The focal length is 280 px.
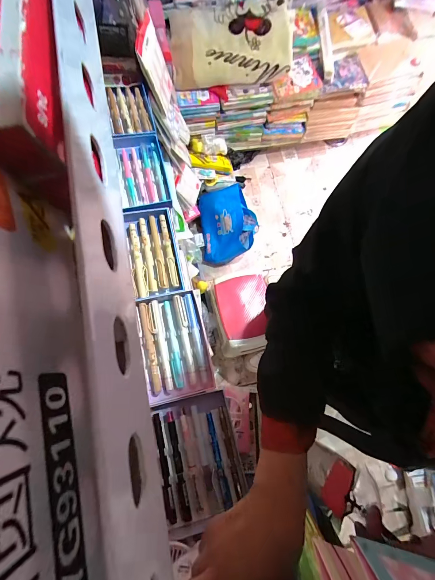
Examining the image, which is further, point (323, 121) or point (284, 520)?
point (323, 121)

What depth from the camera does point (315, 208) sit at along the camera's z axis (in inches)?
57.93

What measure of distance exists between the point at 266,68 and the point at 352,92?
463 mm

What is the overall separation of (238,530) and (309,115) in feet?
5.278

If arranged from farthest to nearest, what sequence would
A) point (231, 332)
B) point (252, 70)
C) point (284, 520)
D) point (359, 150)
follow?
1. point (359, 150)
2. point (252, 70)
3. point (231, 332)
4. point (284, 520)

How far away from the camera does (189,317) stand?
45.7 cm

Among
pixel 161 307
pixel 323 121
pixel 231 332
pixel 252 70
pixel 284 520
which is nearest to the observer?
pixel 284 520

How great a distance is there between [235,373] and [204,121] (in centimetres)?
113.8

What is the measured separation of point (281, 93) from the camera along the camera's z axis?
1.264 meters

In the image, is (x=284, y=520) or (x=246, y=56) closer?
(x=284, y=520)

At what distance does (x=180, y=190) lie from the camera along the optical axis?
3.290 feet

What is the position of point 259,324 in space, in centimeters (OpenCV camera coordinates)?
(15.8, 12.9, 106.0)

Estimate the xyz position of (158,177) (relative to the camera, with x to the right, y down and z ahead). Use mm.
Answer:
(-114, -218, 545)

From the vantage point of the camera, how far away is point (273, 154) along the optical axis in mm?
1590

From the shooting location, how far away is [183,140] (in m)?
0.865

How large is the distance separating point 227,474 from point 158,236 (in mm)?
394

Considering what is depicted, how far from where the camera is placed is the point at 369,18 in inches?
55.14

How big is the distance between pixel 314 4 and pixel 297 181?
0.787 m

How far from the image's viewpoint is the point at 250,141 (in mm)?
1447

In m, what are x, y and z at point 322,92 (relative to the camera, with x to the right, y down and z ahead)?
(0.479, -0.907, 1.293)

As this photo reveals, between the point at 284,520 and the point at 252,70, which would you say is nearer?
the point at 284,520

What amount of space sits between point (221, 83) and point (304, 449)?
1.358 metres

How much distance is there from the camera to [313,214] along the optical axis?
146.6 cm
